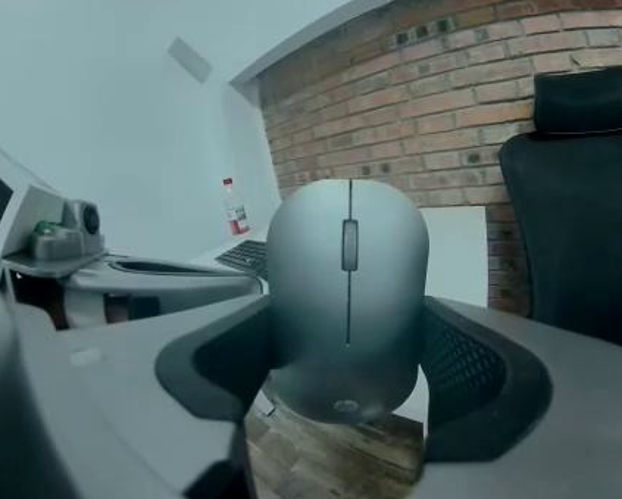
**Question:** closer one? pixel (409, 264) / pixel (172, 121)
**Answer:** pixel (409, 264)

**Question:** Can you tell how far the mouse is from the camera?
**Answer:** 3.0 in

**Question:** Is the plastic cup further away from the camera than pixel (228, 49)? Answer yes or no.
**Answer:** no plastic cup in this image

